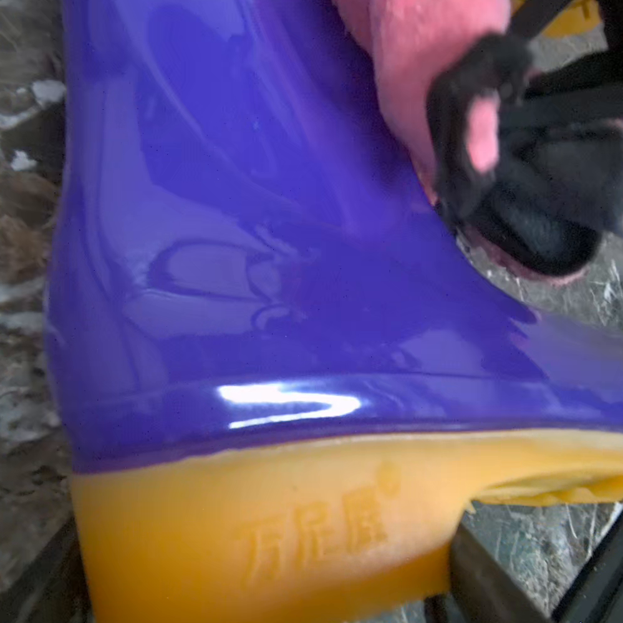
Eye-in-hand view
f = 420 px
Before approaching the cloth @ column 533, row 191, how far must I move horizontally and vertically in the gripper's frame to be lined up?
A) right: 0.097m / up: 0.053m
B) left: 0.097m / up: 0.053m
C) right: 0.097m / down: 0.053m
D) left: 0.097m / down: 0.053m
A) right: 0.097m / up: 0.053m

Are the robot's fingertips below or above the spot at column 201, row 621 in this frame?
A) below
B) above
B) above

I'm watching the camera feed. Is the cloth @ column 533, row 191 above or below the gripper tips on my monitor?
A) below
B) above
B) above

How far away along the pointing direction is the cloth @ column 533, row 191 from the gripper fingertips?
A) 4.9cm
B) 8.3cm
B) 8.3cm

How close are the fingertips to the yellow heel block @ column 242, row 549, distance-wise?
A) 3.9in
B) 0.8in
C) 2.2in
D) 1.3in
D) 1.3in

